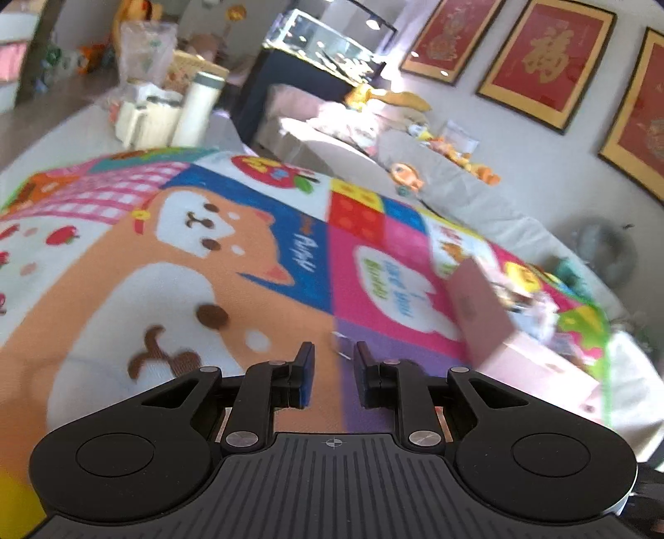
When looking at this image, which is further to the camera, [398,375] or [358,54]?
[358,54]

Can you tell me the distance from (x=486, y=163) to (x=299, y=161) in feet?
3.479

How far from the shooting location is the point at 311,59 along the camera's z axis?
2.037 meters

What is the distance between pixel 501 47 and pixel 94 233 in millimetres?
2327

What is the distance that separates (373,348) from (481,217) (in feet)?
4.260

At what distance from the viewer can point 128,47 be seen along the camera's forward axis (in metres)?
0.540

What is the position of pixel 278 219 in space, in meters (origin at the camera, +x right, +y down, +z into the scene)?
(-0.062, -0.060, 0.342)

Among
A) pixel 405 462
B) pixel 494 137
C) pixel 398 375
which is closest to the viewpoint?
pixel 405 462

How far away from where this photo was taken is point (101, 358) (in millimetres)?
116

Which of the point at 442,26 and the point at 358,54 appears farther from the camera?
the point at 358,54

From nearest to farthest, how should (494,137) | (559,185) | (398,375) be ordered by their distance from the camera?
(398,375), (559,185), (494,137)

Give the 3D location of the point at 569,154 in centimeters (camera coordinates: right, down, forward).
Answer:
(120.3, -60.8, 115.3)

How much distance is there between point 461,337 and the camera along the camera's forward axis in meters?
0.341

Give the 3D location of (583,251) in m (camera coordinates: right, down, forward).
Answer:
(1.056, -0.095, 0.995)

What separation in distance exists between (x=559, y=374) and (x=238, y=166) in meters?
0.502

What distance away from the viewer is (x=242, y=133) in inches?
81.77

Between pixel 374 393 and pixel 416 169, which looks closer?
pixel 374 393

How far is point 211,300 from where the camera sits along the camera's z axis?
0.632 feet

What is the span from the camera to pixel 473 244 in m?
0.618

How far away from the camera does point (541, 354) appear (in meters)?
0.265

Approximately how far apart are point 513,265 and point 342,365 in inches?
24.05

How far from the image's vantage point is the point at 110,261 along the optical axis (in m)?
0.169

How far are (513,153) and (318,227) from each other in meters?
1.580
